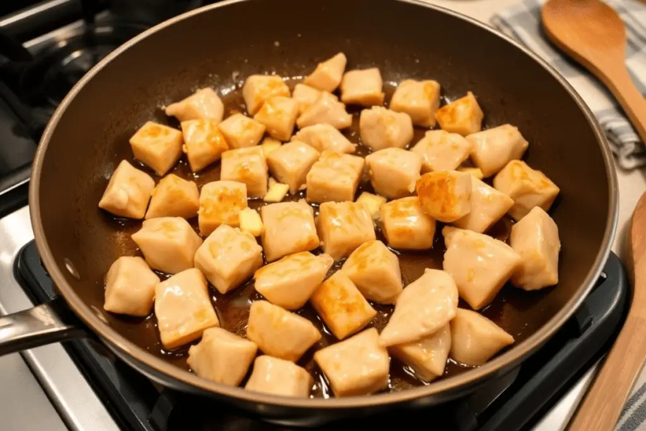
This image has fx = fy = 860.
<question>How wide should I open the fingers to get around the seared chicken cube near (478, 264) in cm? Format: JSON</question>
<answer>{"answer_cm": 3.9}</answer>
